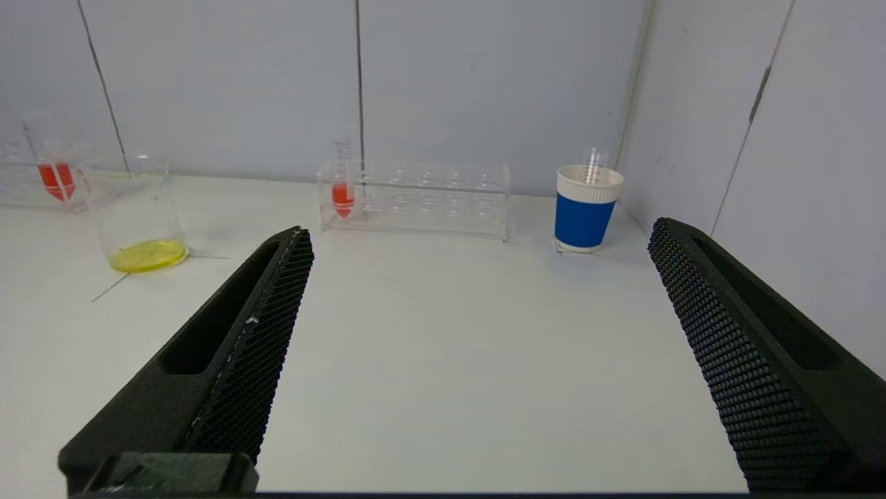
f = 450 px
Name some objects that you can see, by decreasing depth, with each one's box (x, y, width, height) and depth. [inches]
tube with red liquid: [22, 114, 53, 89], 22.2 in
tube with red liquid: [332, 134, 22, 85], 22.0 in
blue paper cup: [554, 165, 70, 88], 20.2 in
clear plastic cup: [75, 155, 113, 118], 16.8 in

